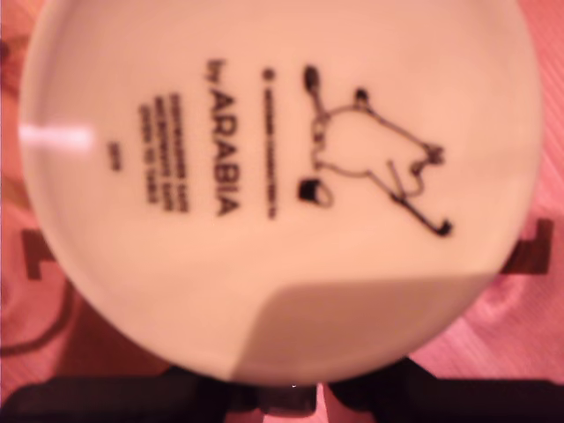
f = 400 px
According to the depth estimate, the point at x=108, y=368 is 6.0 inches from the camera.
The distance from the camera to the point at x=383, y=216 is 2.2 inches.
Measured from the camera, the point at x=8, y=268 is 5.8 inches away.
